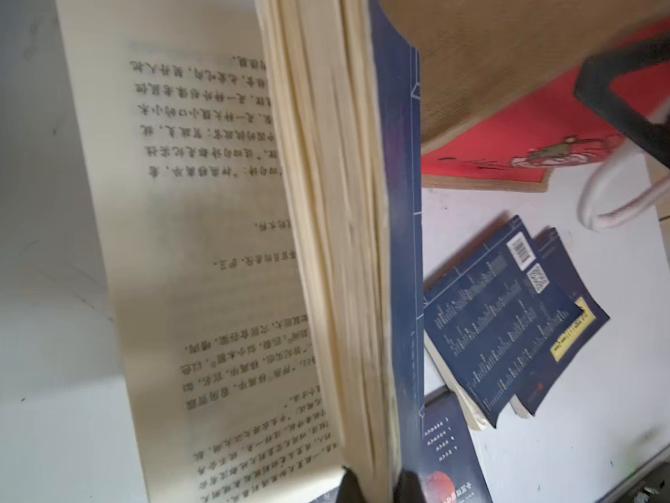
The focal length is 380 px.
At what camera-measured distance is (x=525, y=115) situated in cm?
25.8

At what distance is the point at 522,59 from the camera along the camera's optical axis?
23.7cm

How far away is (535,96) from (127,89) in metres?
0.229

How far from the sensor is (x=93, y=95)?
0.123 m

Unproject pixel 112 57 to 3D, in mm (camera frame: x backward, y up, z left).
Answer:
(-119, 50, 61)

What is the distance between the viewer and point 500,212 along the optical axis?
16.57 inches

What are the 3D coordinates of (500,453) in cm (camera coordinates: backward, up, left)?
(-35.0, -19.0, -16.6)

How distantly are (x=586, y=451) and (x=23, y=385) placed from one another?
1.713 ft

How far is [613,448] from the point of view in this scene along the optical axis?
42.4 cm

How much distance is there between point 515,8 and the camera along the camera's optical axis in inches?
9.51

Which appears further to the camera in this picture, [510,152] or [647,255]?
[647,255]

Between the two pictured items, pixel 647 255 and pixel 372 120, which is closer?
pixel 372 120

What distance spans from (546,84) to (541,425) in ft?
1.083

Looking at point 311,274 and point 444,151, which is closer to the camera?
point 311,274

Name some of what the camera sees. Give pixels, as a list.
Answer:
- loose leaf [192,268]

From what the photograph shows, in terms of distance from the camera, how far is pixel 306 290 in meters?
0.079

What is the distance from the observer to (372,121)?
0.072 m

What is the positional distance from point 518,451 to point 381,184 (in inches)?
15.65
